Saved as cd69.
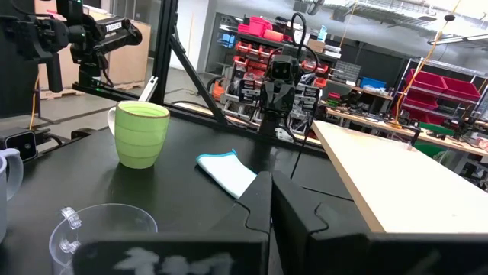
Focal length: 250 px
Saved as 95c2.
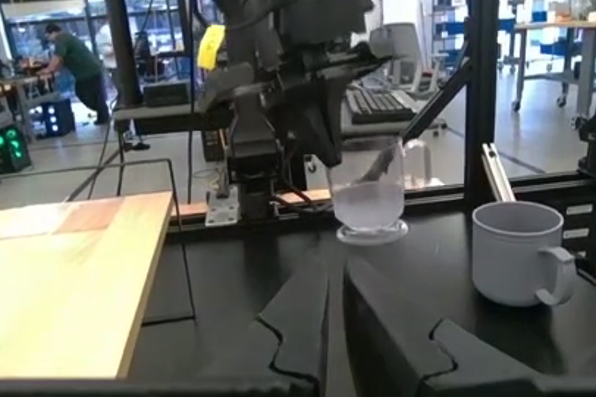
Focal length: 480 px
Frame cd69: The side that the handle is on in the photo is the left.
